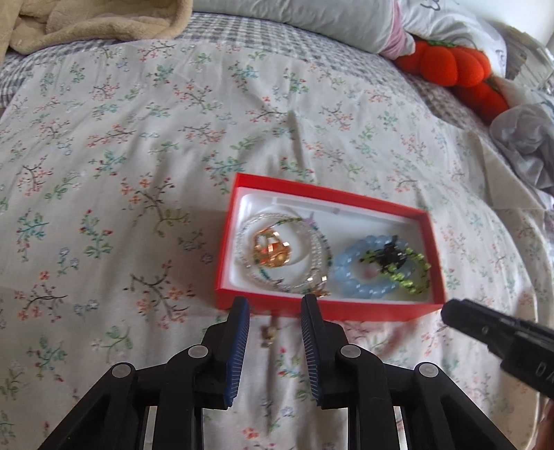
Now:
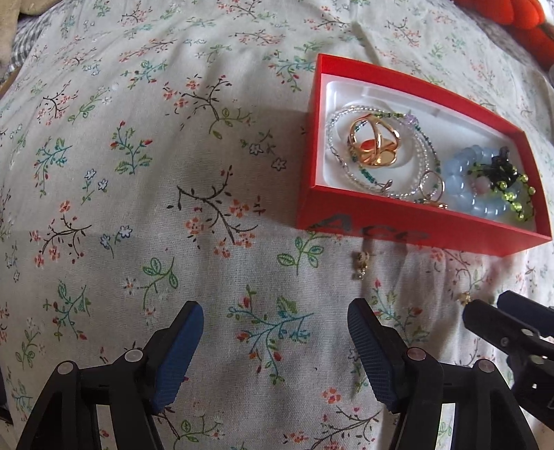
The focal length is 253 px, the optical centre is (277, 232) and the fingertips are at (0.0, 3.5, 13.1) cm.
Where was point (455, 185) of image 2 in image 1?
[342, 275]
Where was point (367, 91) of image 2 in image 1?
[276, 200]
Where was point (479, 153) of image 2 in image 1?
[371, 242]
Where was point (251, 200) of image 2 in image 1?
[185, 287]
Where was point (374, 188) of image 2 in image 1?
[269, 283]
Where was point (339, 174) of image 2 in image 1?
[245, 273]
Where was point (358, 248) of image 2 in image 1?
[267, 323]
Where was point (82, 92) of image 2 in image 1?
[56, 171]
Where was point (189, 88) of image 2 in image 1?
[141, 186]
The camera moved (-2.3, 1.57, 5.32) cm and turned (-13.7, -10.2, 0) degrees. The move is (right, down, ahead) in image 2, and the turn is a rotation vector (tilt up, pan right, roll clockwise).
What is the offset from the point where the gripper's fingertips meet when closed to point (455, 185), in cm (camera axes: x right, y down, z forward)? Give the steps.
Same point in image 1: (342, 275)
Lens distortion: too large to triangulate
Depth ≈ 11.8 cm
Right of the camera ≈ 10.3 cm
Down from the camera ≈ -2.7 cm
From the fingertips = (right, down, depth) − fingertips = (10.3, -2.7, 11.8) − (0.0, 3.5, 13.1) = (10.3, -6.2, -1.3) cm
If I closed now, would that point be between the fingertips? no
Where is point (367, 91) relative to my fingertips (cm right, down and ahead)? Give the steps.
Same point in image 1: (276, 200)
Lens distortion: too large to triangulate
Depth ≈ 13.2 cm
Right of the camera ≈ 5.6 cm
Down from the camera ≈ -8.8 cm
From the fingertips = (right, down, depth) − fingertips = (5.6, -8.8, 13.2) − (0.0, 3.5, 13.1) = (5.6, -12.3, 0.1) cm
If I closed now, would that point be between the fingertips? no
